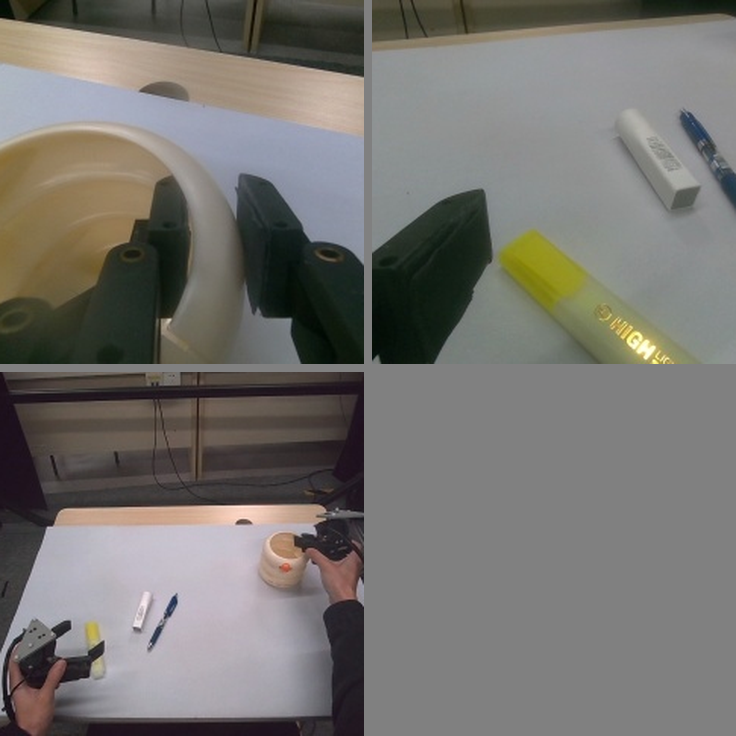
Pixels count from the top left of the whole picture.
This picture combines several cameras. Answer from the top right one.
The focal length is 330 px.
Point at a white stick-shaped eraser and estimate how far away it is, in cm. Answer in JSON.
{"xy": [658, 156], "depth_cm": 21.4}
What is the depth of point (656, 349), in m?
0.125
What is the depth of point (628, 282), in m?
0.164
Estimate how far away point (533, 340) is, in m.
0.139
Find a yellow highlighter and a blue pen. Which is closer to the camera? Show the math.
Yellow highlighter: pixel (586, 302), depth ≈ 13.9 cm
Blue pen: pixel (722, 172), depth ≈ 22.6 cm
Comparison: 13.9 < 22.6
Closer: yellow highlighter
